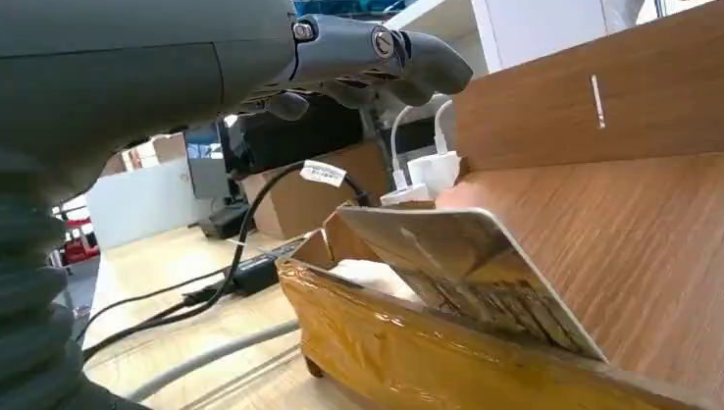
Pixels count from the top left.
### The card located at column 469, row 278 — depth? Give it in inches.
Approx. 4.1 in.

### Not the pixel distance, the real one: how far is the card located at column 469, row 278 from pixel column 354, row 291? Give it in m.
Approx. 0.092 m.

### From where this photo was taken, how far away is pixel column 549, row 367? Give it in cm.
Approx. 10.7 cm.

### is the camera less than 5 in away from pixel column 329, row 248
Nope.

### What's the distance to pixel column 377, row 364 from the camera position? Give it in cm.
Approx. 19.2 cm.

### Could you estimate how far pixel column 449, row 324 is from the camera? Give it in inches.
Approx. 5.4 in.

